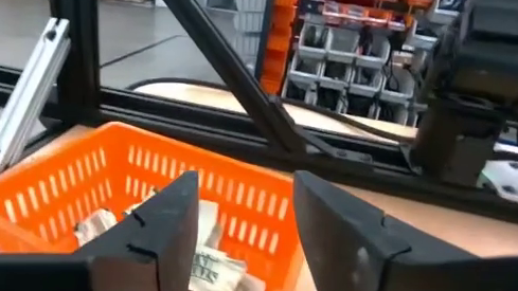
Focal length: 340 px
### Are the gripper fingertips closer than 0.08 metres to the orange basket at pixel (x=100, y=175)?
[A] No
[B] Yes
A

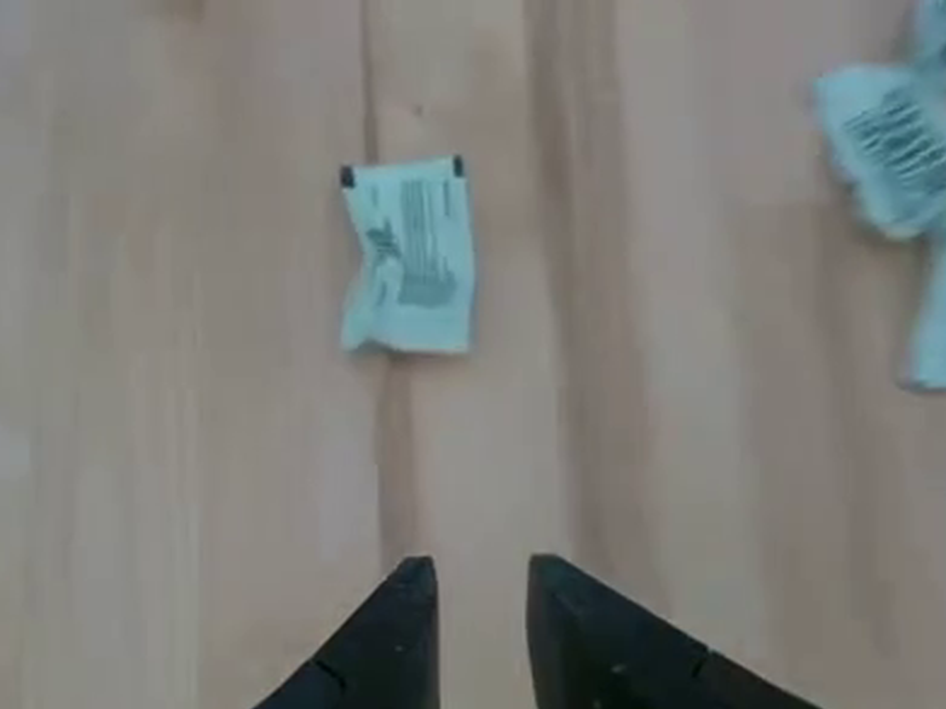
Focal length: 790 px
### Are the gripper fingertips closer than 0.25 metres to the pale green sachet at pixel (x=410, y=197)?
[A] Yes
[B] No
A

